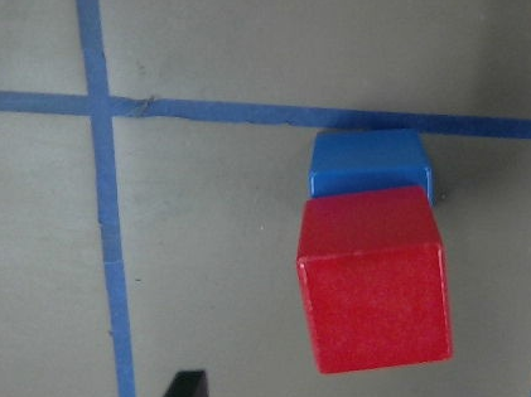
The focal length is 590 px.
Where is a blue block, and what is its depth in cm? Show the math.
Location: (363, 161)
Opposite edges: (312, 161), (431, 166)
Size in the image = sqrt((431 - 312)^2 + (166 - 161)^2) = 119 px
Real size: about 4.8 cm
Distance = focal length * real size / size in the image = 590 * 4.8 / 119 = 23.8 cm
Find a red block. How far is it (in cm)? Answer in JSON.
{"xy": [371, 266], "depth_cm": 19.5}
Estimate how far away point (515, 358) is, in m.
0.323
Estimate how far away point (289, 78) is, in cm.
26.6
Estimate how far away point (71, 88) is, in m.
0.268
